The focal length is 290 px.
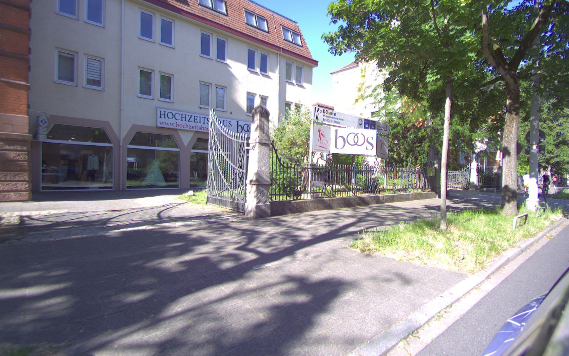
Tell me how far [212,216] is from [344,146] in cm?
648

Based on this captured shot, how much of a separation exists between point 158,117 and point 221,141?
8914 mm

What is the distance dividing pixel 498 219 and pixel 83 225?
10.2 metres

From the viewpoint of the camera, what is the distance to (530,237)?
671cm

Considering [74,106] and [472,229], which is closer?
[472,229]

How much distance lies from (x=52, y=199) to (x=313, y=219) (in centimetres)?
924

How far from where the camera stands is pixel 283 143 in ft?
40.2

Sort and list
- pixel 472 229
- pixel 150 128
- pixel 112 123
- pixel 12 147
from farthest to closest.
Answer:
1. pixel 150 128
2. pixel 112 123
3. pixel 12 147
4. pixel 472 229

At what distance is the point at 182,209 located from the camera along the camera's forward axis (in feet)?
28.0

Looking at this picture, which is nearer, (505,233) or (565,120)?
(505,233)

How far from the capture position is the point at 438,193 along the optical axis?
49.5ft

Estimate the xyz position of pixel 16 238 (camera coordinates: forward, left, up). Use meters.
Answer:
(4.86, 4.36, -1.01)

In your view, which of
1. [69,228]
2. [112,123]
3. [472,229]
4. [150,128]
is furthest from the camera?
[150,128]

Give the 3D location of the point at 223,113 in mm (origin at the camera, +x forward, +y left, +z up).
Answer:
(19197, 3727, 3854)

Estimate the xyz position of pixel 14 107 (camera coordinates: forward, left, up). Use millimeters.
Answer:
(9006, 8135, 1967)

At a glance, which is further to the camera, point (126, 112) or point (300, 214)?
point (126, 112)

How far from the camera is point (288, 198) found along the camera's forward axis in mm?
10259

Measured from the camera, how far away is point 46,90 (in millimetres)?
13404

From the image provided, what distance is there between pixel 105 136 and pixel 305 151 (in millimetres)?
10323

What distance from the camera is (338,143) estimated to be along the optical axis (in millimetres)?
11933

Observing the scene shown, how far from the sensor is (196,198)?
35.4 ft

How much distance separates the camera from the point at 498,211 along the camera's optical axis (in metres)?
9.24

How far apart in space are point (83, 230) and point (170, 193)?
8245 mm
